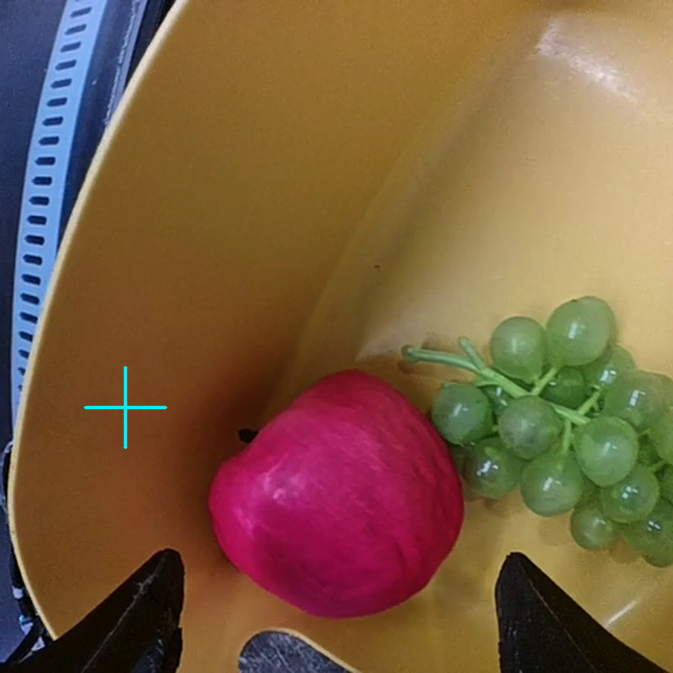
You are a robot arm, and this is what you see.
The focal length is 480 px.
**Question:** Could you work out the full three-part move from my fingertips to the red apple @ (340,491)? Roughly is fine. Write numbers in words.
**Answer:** left by zero centimetres, then up by one centimetre, then forward by two centimetres

